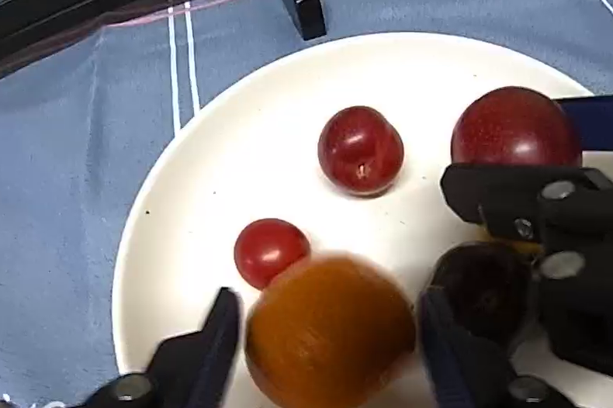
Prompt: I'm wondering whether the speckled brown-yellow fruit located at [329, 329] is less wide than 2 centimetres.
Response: no

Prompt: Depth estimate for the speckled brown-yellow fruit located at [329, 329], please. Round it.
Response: 10 centimetres

